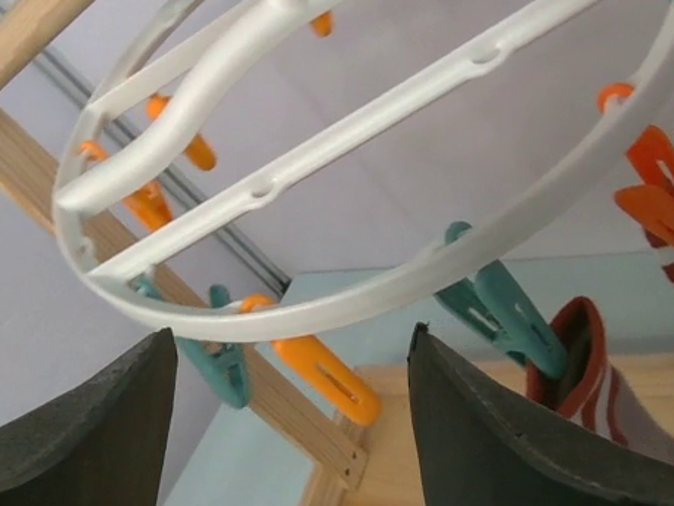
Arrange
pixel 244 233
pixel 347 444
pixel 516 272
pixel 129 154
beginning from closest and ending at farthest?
pixel 129 154
pixel 347 444
pixel 516 272
pixel 244 233

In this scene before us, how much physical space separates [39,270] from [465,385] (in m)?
0.895

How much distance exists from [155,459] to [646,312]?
0.634 metres

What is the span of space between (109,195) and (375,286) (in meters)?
0.182

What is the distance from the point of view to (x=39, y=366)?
872 millimetres

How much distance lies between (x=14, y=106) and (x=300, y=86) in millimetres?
425

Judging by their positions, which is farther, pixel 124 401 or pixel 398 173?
pixel 398 173

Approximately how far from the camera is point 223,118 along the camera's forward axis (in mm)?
848

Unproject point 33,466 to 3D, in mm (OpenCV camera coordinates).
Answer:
(-35, 25, 70)

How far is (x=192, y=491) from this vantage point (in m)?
0.898

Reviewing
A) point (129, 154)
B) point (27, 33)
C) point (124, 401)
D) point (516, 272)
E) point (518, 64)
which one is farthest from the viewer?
point (516, 272)

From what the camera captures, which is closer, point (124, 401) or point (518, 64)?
point (124, 401)

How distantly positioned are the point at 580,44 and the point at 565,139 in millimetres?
108

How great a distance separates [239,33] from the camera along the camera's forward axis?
0.998 ft

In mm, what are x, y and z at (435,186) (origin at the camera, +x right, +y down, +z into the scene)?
(117, -79, 773)

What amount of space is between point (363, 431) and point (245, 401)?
0.497 meters

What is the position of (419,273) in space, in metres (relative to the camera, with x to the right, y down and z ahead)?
(0.026, 0.007, 0.206)

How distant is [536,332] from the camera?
0.898ft

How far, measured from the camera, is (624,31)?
1.704 feet

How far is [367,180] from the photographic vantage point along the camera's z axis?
2.691 feet

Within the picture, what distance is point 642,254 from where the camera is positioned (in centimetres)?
70.5

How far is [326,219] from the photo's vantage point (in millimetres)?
938
